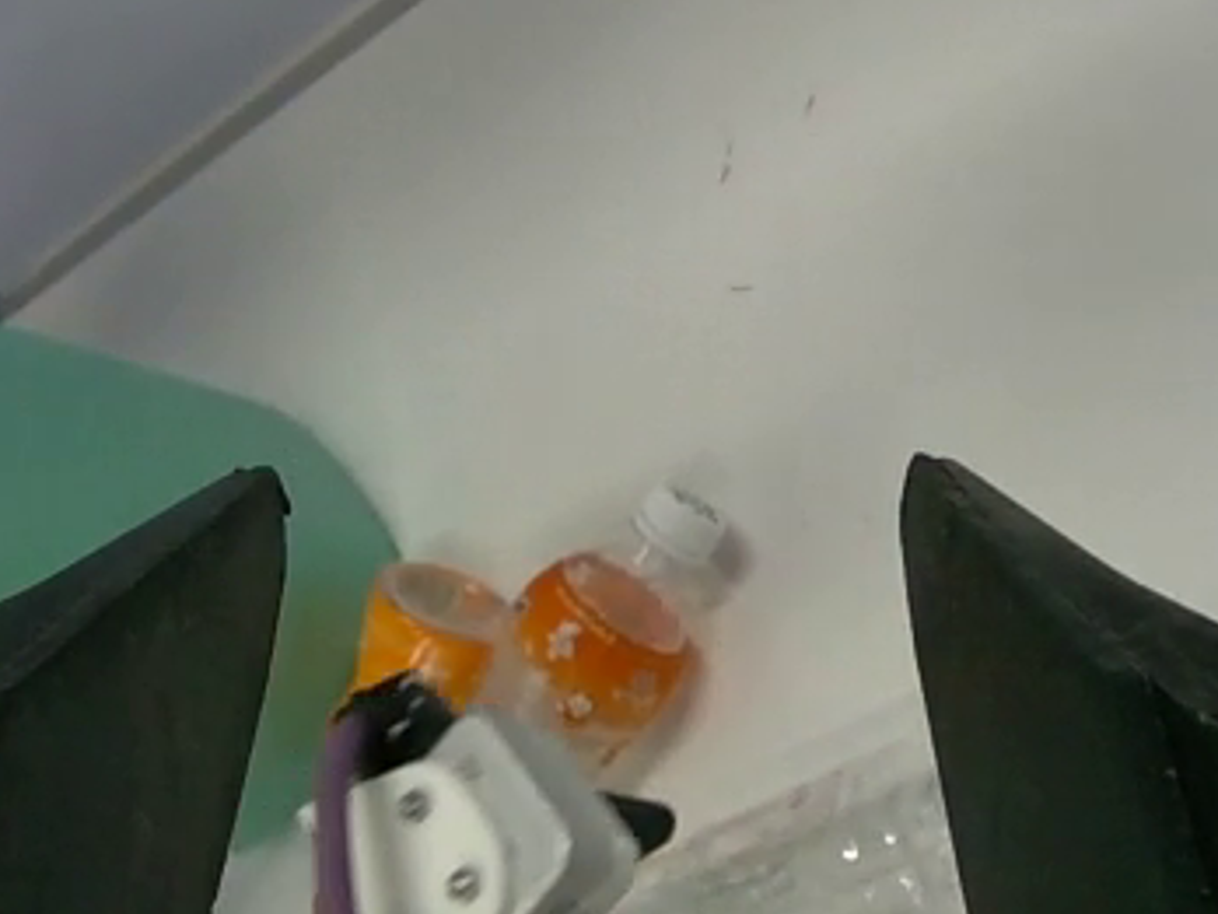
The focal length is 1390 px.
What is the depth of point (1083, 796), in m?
0.090
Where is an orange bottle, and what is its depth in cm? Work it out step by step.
Location: (600, 656)
Endpoints: (548, 568), (690, 665)
Size in pixels = sqrt((690 - 548)**2 + (665 - 568)**2) = 172 px
Actual size ~ 6.1 cm
Distance from the camera = focal length * actual size / size in pixels = 1390 * 6.1 / 172 = 49.3 cm
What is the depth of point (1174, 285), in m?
0.426
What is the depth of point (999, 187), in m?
0.474
